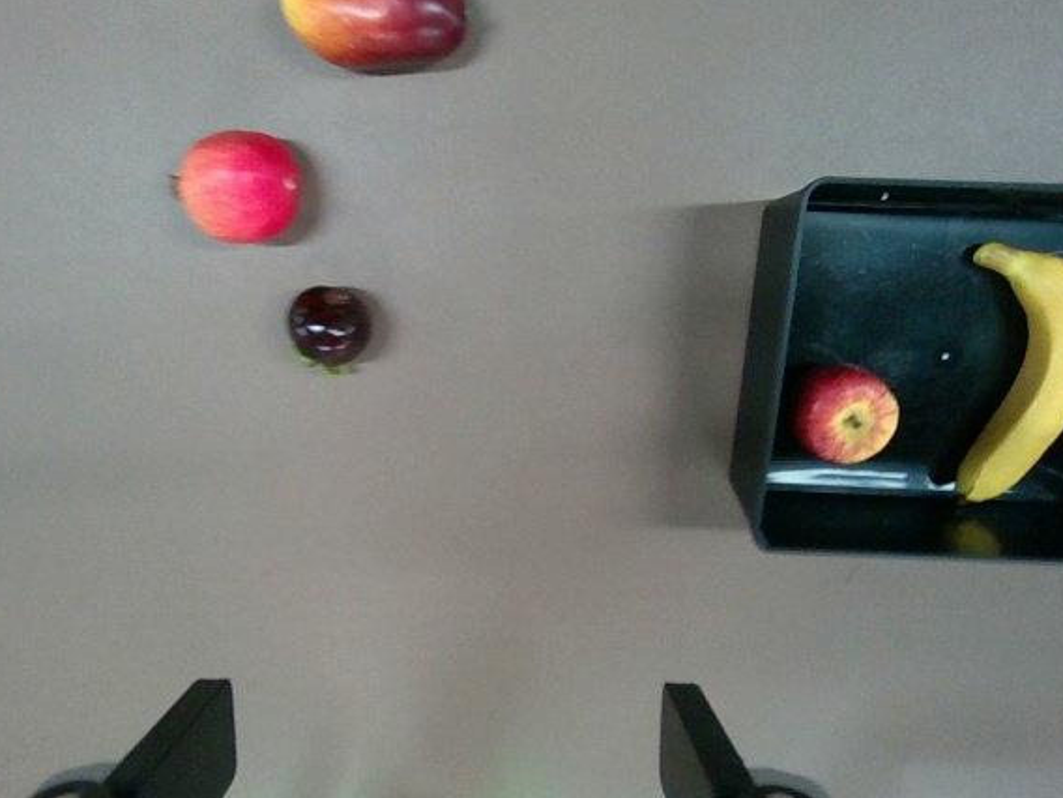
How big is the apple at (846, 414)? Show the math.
Actual size ~ 6.9 cm
Opposite edges: (794, 414), (899, 414)
Size in pixels = 899 - 794 = 105 px
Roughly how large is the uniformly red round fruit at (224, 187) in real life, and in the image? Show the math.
Actual size ~ 7.9 cm
Opposite edges: (176, 187), (298, 187)
Size in pixels = 298 - 176 = 122 px
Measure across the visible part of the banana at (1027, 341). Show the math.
Actual size ~ 16.6 cm
Opposite edges: (1017, 482), (1034, 252)
Size in pixels = sqrt((1034 - 1017)**2 + (482 - 252)**2) = 231 px
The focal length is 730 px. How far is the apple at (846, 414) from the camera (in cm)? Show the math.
Distance from the camera = focal length * actual size / size in pixels = 730 * 6.9 / 105 = 48.0 cm
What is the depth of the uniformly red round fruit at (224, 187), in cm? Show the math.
Distance from the camera = focal length * actual size / size in pixels = 730 * 7.9 / 122 = 47.3 cm
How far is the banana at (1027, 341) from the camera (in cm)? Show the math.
Distance from the camera = focal length * actual size / size in pixels = 730 * 16.6 / 231 = 52.5 cm
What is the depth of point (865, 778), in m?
0.660
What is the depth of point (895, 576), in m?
0.604
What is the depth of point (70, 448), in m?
0.606
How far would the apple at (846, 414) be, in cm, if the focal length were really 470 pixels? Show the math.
Distance from the camera = focal length * actual size / size in pixels = 470 * 6.9 / 105 = 30.9 cm
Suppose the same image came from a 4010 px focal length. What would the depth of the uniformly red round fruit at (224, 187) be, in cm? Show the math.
Distance from the camera = focal length * actual size / size in pixels = 4010 * 7.9 / 122 = 259.7 cm
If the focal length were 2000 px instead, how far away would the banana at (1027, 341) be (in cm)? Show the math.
Distance from the camera = focal length * actual size / size in pixels = 2000 * 16.6 / 231 = 143.7 cm
